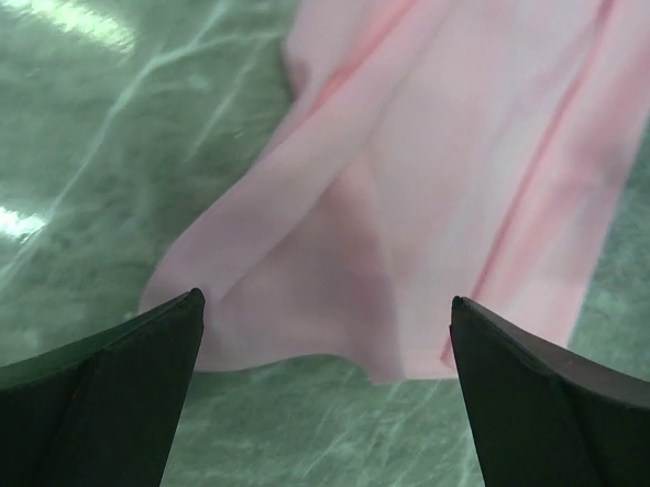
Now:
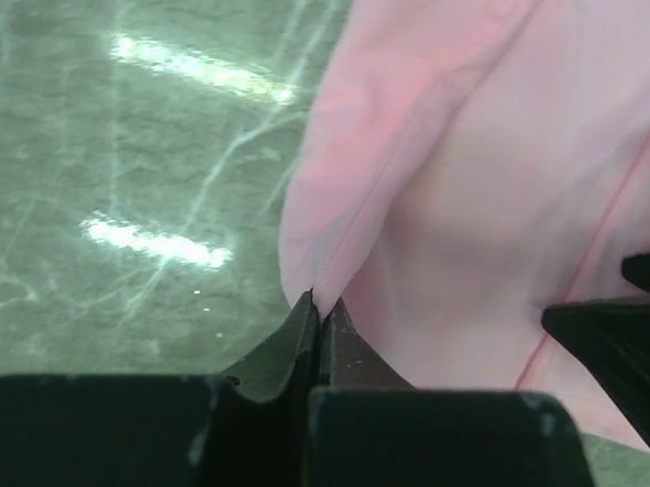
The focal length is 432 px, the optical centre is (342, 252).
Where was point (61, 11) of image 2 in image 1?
out of view
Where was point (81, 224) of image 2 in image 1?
out of view
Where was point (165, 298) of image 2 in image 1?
[48, 271]
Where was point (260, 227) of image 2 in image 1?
[183, 176]
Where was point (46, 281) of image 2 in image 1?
out of view
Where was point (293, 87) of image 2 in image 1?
[229, 1]
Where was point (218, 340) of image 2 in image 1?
hidden
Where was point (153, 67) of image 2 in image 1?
out of view
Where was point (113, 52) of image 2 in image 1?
out of view
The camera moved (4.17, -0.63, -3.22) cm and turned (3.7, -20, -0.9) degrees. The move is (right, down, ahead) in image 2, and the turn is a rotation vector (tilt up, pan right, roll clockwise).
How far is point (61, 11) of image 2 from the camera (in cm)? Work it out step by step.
Same point in image 1: out of view, so can't triangulate
Depth by eye: about 18.9 cm
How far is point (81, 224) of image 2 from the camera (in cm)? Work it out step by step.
Same point in image 1: out of view, so can't triangulate
Depth by eye: about 20.9 cm
